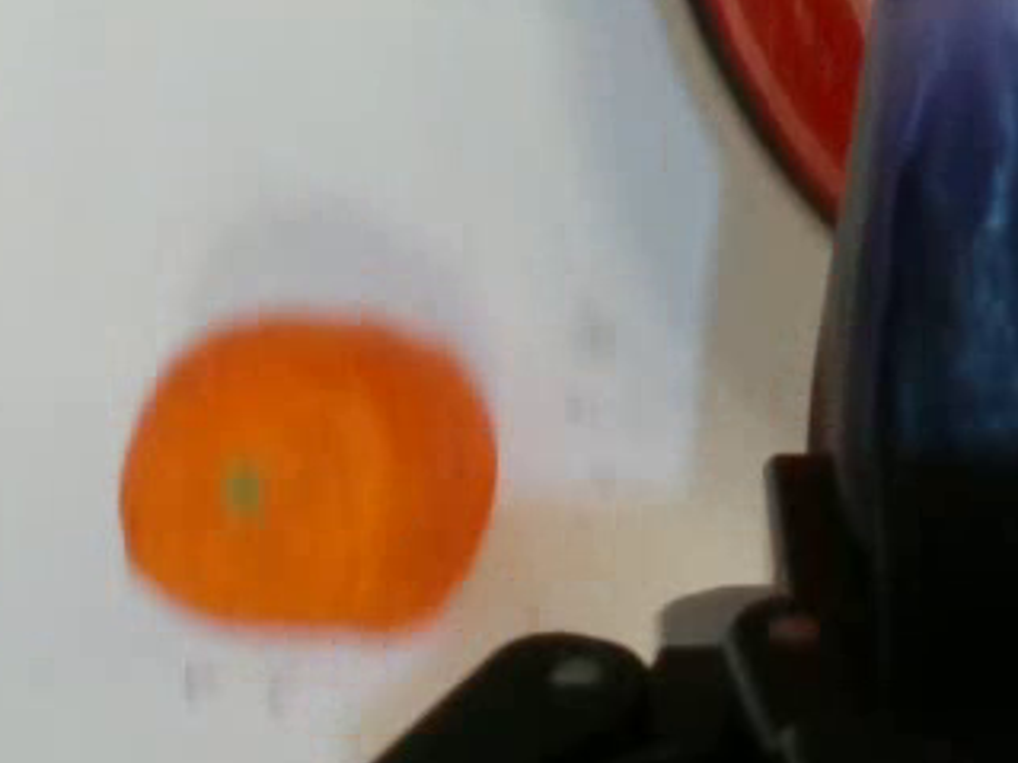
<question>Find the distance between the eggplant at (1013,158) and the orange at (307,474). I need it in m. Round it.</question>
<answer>Around 0.19 m.</answer>
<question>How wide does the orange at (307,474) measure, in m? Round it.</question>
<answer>My estimate is 0.07 m.</answer>
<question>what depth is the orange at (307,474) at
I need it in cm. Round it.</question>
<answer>32 cm.</answer>
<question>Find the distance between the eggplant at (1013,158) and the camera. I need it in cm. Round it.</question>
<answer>About 15 cm from the camera.</answer>
